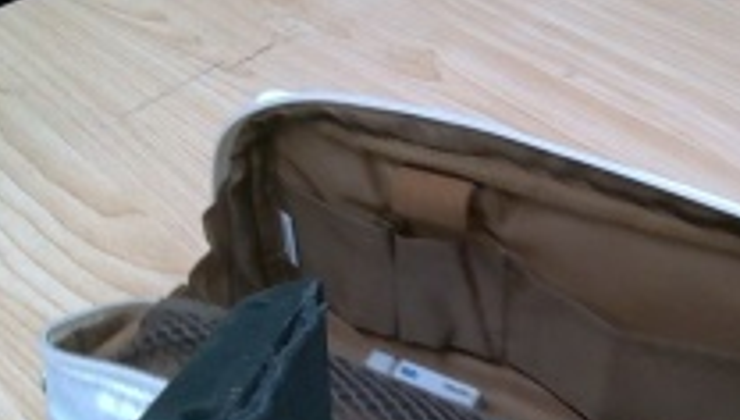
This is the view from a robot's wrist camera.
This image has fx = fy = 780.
**Would you say pixel [48, 72] or pixel [603, 119] is farther from the camera? Reply in plain English.**
Pixel [48, 72].

**Give me the direct distance from pixel [307, 190] to pixel [104, 254]. [mm] Reply in plain English.**
About 128 millimetres.

**Distance between pixel [37, 169] and pixel [603, 119] please
[mm] Reply in plain English.**
Just about 271 millimetres.

**In this picture, how far from the camera is pixel [418, 101] in mm? Reply in plain English.**
About 398 millimetres.

**How far apart, point to point, are pixel [418, 101] and pixel [674, 197] in mm? Reply in plain English.**
My estimate is 226 millimetres.

**Is pixel [104, 254] nearer the camera than pixel [674, 197], or is it the reverse? Reply in plain English.**
Pixel [674, 197], by the look of it.

